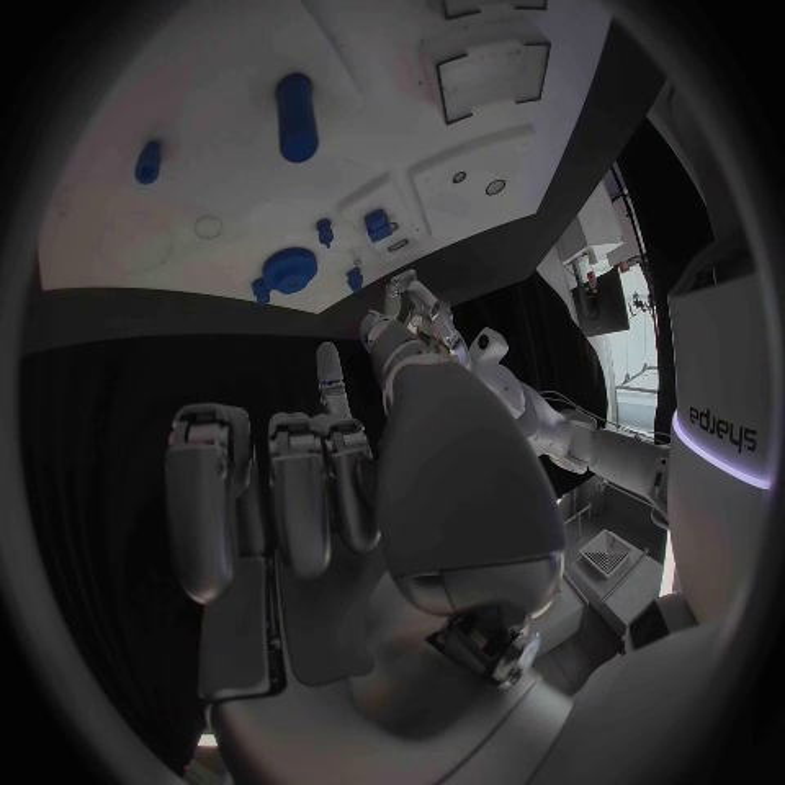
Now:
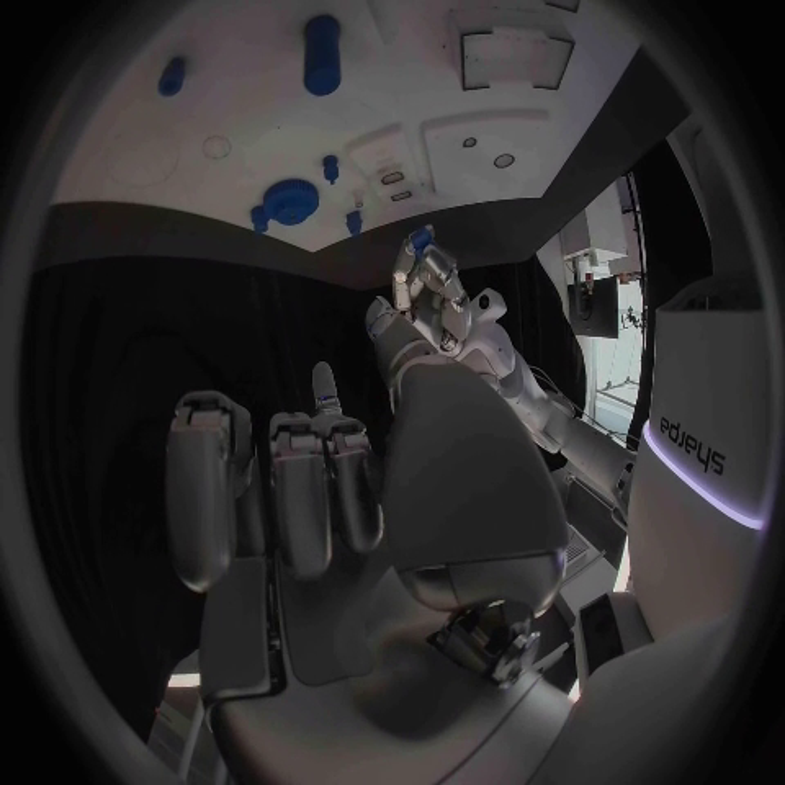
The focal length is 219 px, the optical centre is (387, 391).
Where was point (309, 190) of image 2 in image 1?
[307, 256]
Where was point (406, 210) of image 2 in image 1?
[404, 257]
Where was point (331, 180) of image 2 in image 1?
[326, 243]
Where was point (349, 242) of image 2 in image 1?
[352, 299]
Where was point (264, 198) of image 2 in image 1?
[263, 270]
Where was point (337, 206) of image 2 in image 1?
[336, 267]
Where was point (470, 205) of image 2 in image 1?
[466, 239]
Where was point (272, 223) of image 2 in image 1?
[274, 293]
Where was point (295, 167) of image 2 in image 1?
[289, 236]
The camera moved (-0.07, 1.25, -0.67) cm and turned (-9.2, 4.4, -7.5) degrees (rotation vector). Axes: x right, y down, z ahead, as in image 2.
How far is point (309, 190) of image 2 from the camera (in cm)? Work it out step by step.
Same point in image 1: (307, 256)
Lens distortion: too large to triangulate
Estimated depth ≈ 18.1 cm
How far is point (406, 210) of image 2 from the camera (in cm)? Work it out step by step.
Same point in image 1: (404, 257)
Lens distortion: too large to triangulate
Estimated depth ≈ 27.2 cm
